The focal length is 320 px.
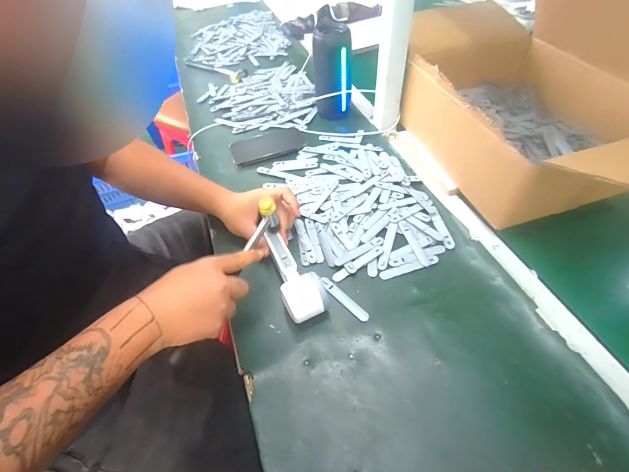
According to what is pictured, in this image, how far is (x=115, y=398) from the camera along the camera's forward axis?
1.468ft

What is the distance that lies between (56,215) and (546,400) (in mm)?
590

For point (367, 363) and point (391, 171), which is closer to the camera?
point (367, 363)

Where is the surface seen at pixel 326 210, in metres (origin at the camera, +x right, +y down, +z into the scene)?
(0.021, -0.047, 0.586)

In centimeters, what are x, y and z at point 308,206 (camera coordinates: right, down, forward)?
(-1.2, -5.5, 59.6)

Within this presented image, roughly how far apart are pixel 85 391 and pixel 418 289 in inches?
16.20

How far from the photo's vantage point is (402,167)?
0.635 m

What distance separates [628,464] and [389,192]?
45.5cm

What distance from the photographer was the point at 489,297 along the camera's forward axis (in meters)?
0.456

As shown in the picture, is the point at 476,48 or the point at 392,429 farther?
the point at 476,48

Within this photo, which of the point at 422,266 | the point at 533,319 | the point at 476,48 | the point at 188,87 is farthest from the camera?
the point at 188,87

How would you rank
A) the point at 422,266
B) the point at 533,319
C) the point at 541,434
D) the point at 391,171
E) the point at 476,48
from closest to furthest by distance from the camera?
the point at 541,434 < the point at 533,319 < the point at 422,266 < the point at 391,171 < the point at 476,48

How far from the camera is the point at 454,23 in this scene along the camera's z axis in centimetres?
69.9

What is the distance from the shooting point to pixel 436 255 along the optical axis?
1.688ft

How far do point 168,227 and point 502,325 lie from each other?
65.4cm

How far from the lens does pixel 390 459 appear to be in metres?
0.355

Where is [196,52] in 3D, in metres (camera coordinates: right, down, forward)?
(-0.406, -0.630, 1.108)

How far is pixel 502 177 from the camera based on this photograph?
473 millimetres

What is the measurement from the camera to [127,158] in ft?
1.727

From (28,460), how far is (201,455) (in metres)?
0.260

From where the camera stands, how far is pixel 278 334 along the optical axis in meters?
0.455

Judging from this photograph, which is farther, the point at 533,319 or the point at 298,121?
the point at 298,121

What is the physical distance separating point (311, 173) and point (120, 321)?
1.448ft
